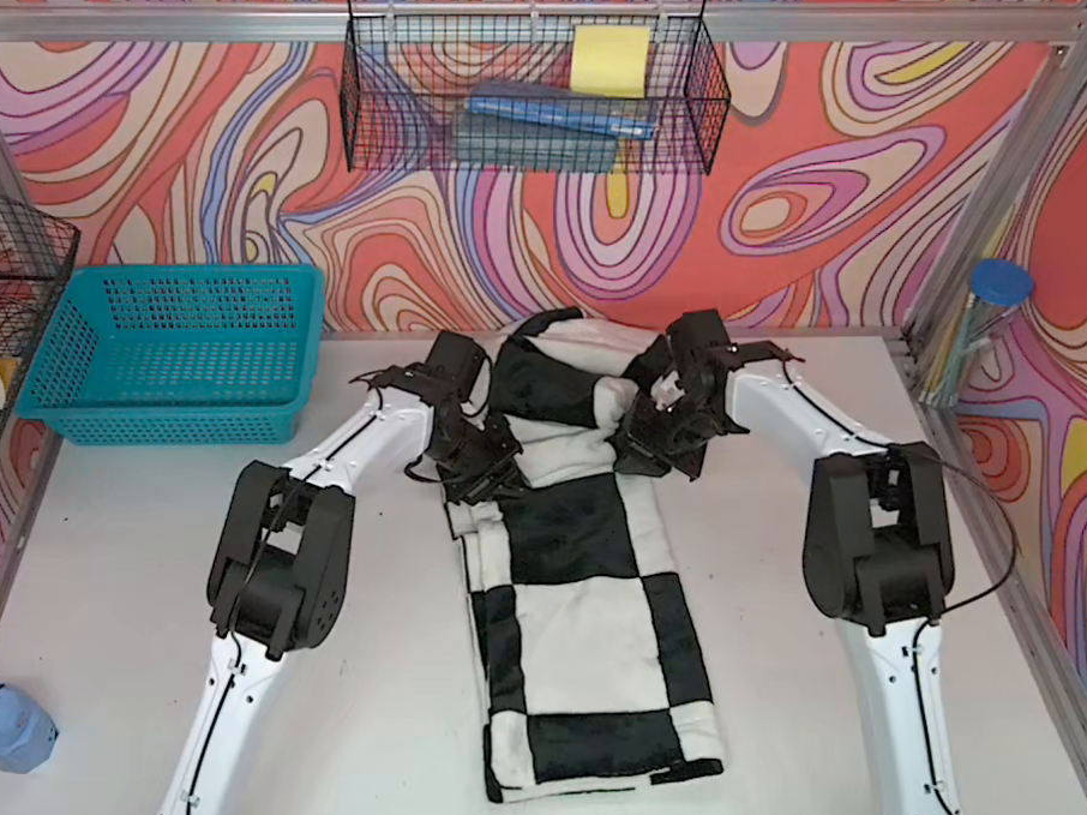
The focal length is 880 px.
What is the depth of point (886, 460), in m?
0.680
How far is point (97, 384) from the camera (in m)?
1.175
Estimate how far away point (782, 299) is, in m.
1.227
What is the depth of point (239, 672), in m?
0.663
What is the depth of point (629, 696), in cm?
90.3
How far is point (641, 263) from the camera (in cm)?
118.5
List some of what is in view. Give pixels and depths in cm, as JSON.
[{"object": "teal plastic basket", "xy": [150, 355], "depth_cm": 120.9}, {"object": "clear tube of pencils", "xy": [997, 288], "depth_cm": 105.4}]
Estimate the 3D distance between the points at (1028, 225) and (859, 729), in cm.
68.1
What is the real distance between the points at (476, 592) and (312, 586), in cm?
33.6
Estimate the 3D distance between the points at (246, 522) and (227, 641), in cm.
9.0
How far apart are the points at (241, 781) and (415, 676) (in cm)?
28.0
